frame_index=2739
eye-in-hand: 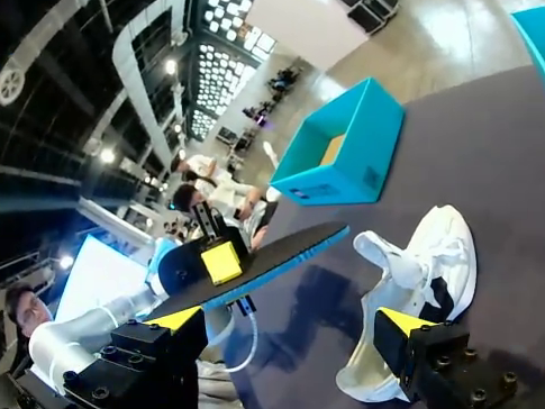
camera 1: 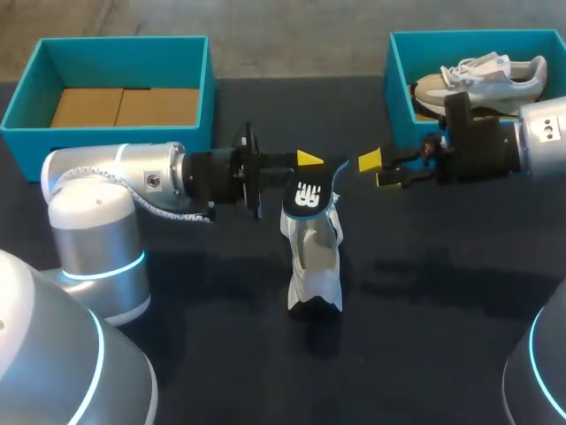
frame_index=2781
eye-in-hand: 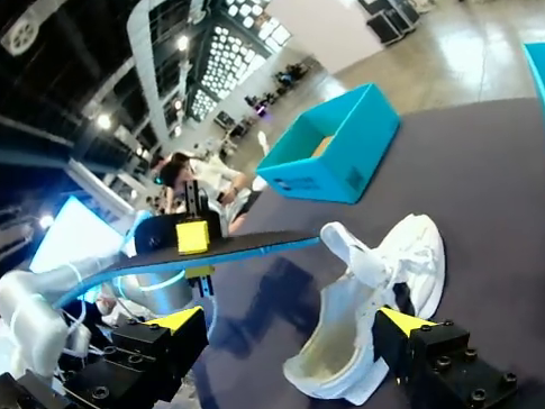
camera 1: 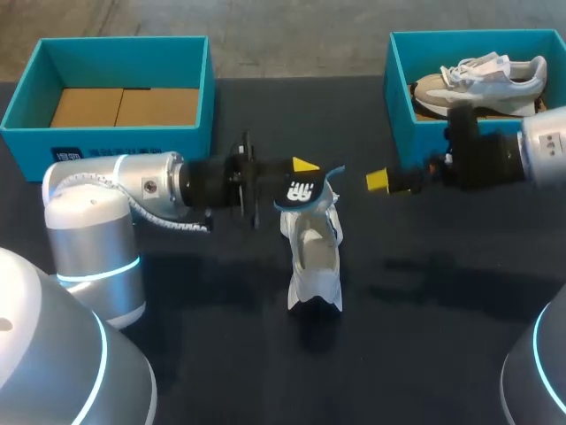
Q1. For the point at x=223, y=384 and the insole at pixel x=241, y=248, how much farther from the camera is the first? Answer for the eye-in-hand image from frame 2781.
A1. 0.27 meters

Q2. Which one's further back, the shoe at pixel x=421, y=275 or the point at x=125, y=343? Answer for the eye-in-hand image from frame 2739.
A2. the shoe at pixel x=421, y=275

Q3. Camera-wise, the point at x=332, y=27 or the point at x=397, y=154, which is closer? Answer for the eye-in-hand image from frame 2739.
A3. the point at x=397, y=154

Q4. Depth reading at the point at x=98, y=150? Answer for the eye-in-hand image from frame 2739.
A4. 5.03 meters

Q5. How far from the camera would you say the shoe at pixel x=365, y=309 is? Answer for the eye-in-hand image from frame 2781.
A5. 0.21 meters

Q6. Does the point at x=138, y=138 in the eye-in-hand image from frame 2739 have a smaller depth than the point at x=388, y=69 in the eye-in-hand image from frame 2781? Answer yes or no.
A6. no

